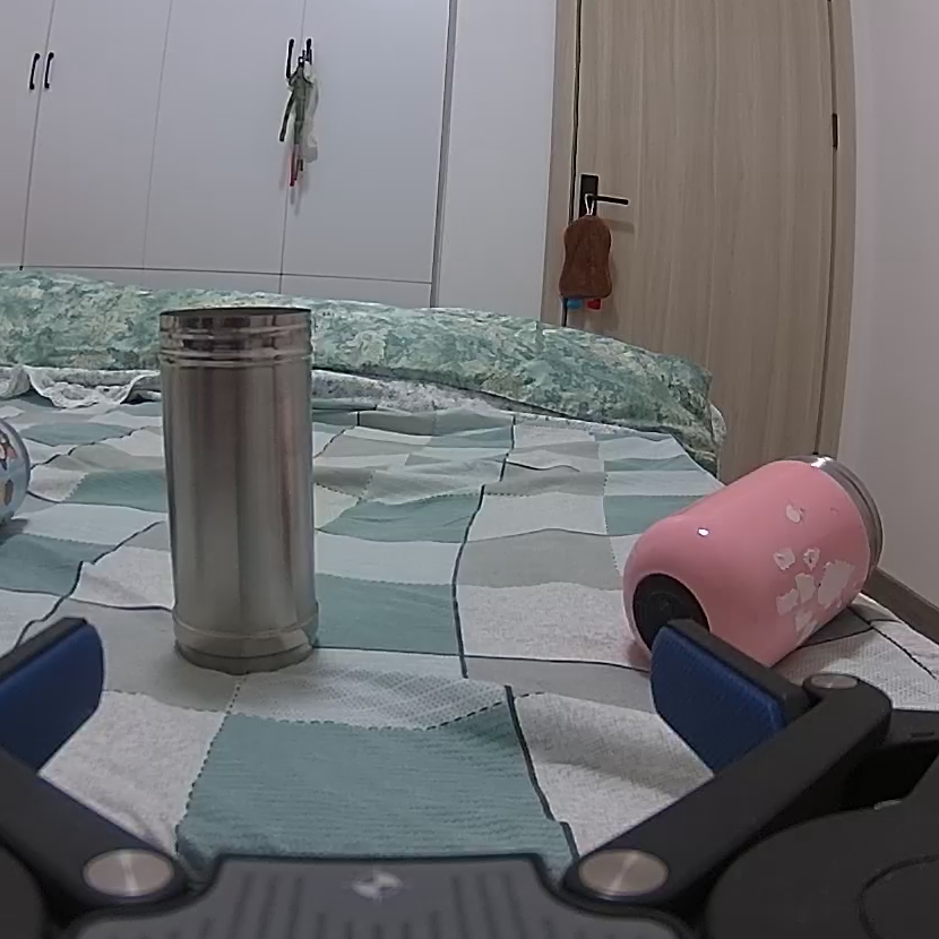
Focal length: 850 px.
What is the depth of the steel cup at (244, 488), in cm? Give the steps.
True size ≈ 6.0 cm
Opposite edges: (167, 490), (313, 487)
Size in pixels = √((313 − 167)² + (490 − 487)²) = 146 px
Depth = focal length × true size ÷ size in pixels = 850 × 6.0 ÷ 146 = 34.9 cm
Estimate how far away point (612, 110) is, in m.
2.228
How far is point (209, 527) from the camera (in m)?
0.331
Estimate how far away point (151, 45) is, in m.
2.346
